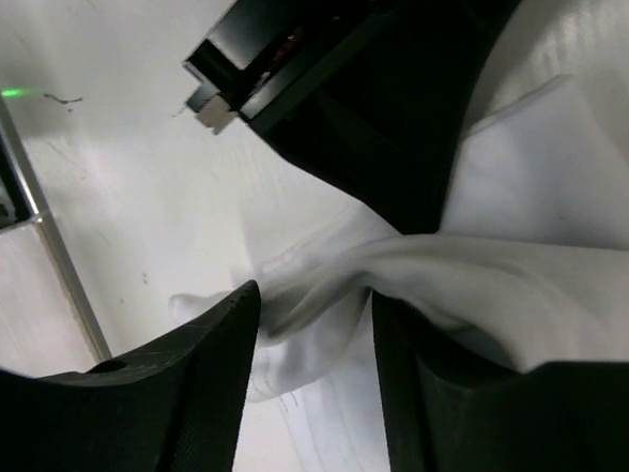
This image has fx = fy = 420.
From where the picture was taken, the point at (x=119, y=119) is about 24.6 centimeters away.
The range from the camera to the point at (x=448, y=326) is 12.9 centimeters.
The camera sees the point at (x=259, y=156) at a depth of 20.1 centimeters.
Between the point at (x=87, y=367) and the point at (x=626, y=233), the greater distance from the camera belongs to the point at (x=87, y=367).
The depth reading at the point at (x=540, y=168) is 14.0 centimeters.
